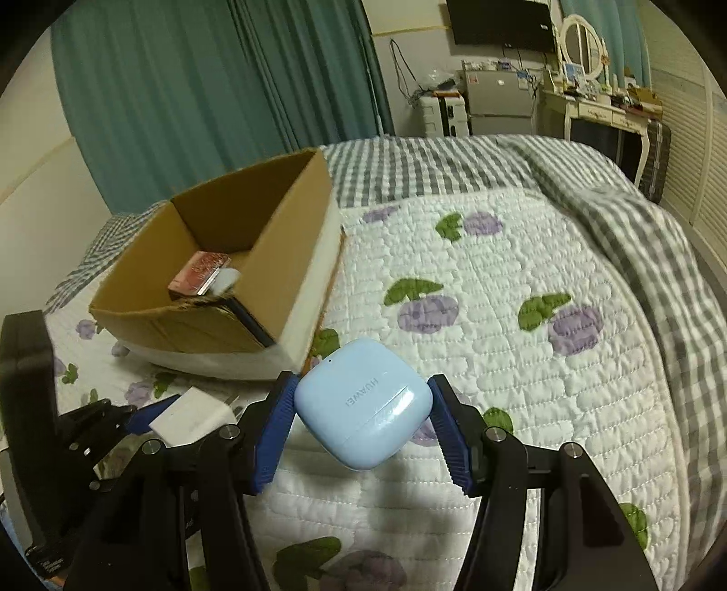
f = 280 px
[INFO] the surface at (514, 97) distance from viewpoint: 44.6 inches.
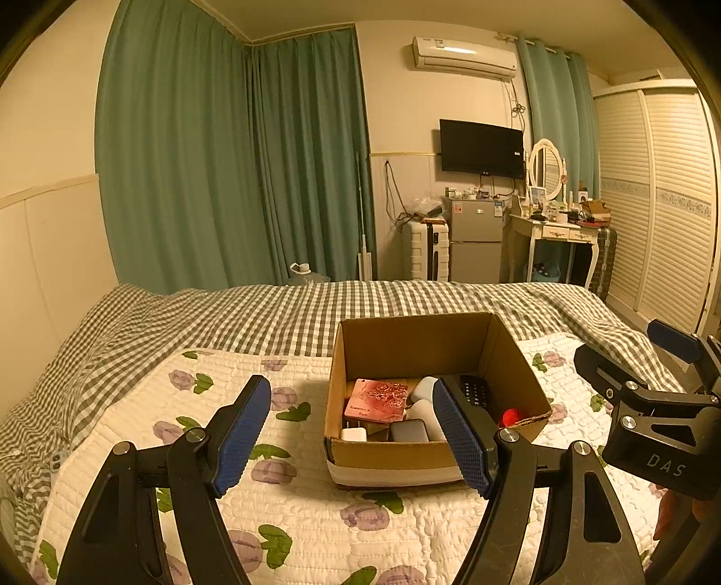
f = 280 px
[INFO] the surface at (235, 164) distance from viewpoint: 65.8 inches.
